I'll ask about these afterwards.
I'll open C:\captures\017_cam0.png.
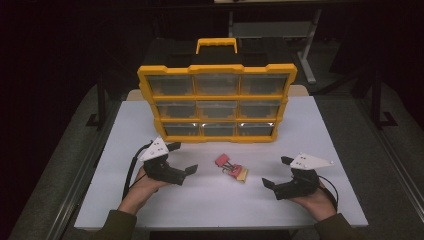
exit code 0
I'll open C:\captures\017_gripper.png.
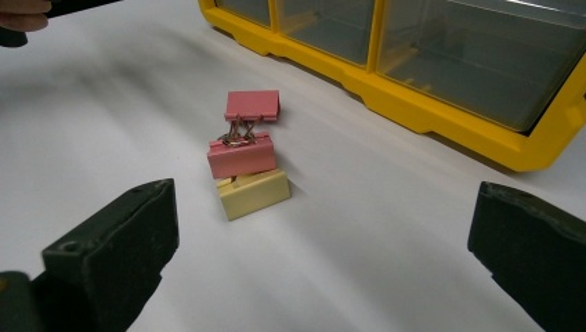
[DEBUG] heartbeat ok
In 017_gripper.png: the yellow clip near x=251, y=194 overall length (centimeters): 4
